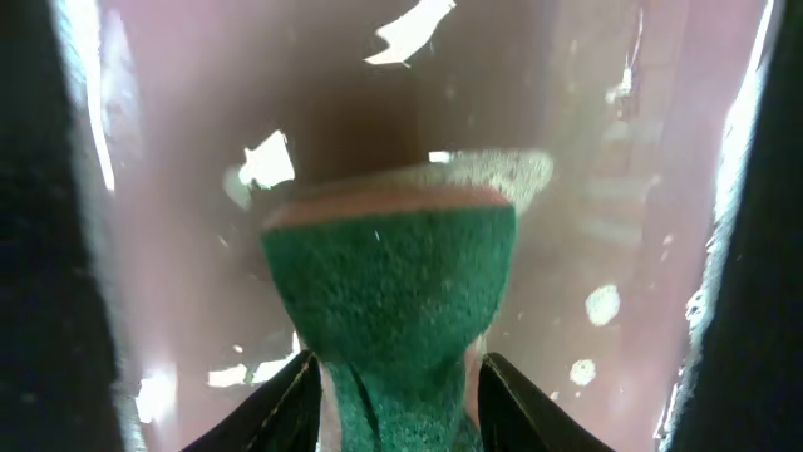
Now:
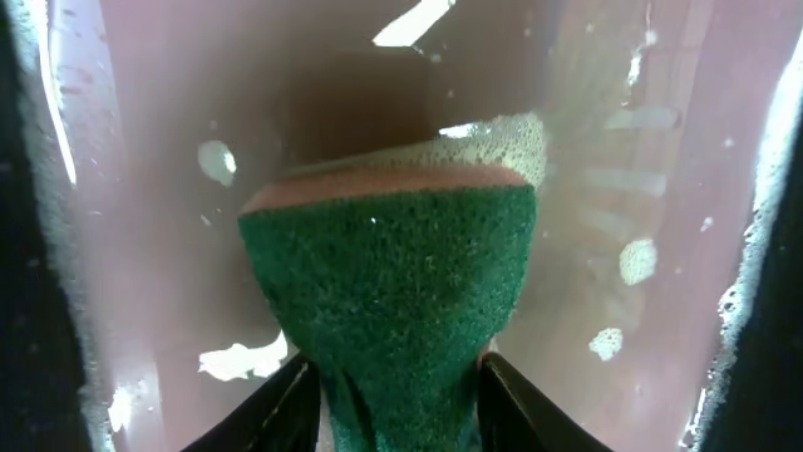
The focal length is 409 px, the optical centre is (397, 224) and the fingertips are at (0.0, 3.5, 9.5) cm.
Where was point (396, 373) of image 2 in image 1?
[396, 367]
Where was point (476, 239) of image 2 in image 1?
[464, 252]
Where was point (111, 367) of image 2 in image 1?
[139, 362]
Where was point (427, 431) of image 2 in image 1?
[423, 417]
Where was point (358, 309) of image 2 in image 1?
[363, 311]
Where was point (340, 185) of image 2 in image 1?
[348, 204]
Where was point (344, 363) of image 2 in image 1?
[350, 358]
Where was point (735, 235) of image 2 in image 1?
[699, 246]
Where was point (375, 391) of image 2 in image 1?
[378, 383]
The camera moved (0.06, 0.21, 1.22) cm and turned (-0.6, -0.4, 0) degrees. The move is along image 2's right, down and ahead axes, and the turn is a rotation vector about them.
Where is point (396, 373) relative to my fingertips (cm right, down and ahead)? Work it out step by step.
In image 1: (396, 367)
Lens distortion: small
Without the rotation = (396, 367) rotated by (0.6, 0.4, 0) degrees = (399, 362)
Shift in y = 362 − 373 = -11 px
Pixels from centre = 362 − 224 = 138 px
Depth = (focal length × move down − pixels from centre × move ahead) / shift = (409 × 0.21 − 138 × 1.22) / (-11) = (85.89 − 168.36) / (-11) = -82.47 / (-11) = 7.5 cm
Right of the camera = (x − centre x) × depth / focal length = (396 − 397) × 7.5 / 409 = 0.0 cm
Down from the camera = (y − centre y) × depth / focal length = (373 − 224) × 7.5 / 409 = 2.7 cm
Offset = (right, down, depth) − fingertips = (0.0, 2.7, 7.5) − (0.0, 3.5, 9.5) = (0.0, -0.8, -2.0) cm
Would closing now pinch that exact spot? maybe
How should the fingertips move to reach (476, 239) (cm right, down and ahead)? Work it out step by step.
In image 1: (464, 252)
Lens distortion: small
Without the rotation = (464, 252) rotated by (0.6, 0.4, 0) degrees = (467, 248)
Shift in x = 467 − 476 = -9 px, too small to triangulate
Estimated depth ≈ 7.5 cm
Right of the camera = (x − centre x) × depth / focal length = (476 − 397) × 7.5 / 409 = 1.4 cm
Down from the camera = (y − centre y) × depth / focal length = (239 − 224) × 7.5 / 409 = 0.3 cm
Offset = (right, down, depth) − fingertips = (1.4, 0.3, 7.5) − (0.0, 3.5, 9.5) = (1.4, -3.2, -2.0) cm
Would closing now pinch that exact spot? no
